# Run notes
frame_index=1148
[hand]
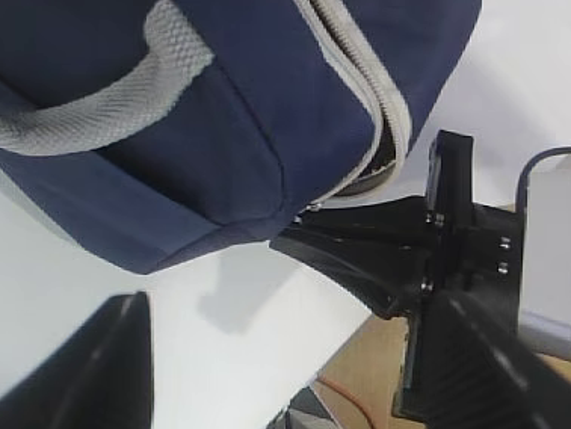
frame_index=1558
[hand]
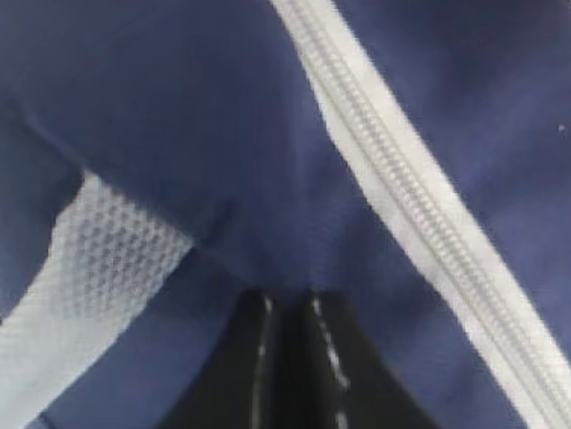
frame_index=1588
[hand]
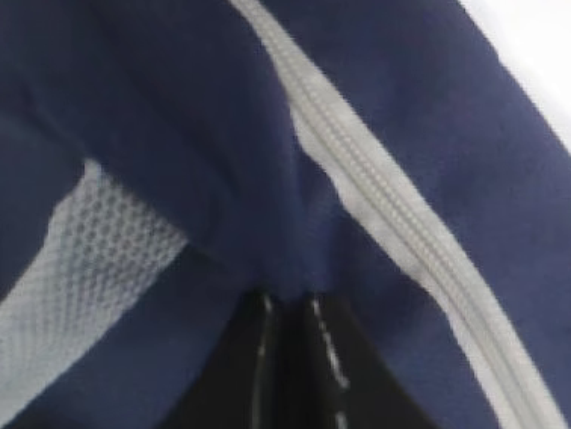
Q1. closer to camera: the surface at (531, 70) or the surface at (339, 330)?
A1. The surface at (339, 330)

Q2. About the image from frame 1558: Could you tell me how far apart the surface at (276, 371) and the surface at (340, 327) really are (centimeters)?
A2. ~1.1 cm

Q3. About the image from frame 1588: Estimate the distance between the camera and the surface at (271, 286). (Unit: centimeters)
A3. ~11.7 cm

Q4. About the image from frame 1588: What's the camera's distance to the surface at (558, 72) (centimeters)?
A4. ~48.0 cm

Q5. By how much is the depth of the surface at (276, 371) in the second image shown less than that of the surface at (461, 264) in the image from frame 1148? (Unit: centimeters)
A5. 20.0 cm

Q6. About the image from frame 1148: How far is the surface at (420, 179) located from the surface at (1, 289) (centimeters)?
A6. ~26.2 cm

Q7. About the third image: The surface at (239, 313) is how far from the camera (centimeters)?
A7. ~10.9 cm

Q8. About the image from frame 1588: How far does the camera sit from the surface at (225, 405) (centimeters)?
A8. ~8.6 cm

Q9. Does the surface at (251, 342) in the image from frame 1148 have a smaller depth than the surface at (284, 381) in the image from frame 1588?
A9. No

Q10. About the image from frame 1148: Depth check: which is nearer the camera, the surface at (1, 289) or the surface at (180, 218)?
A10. The surface at (180, 218)

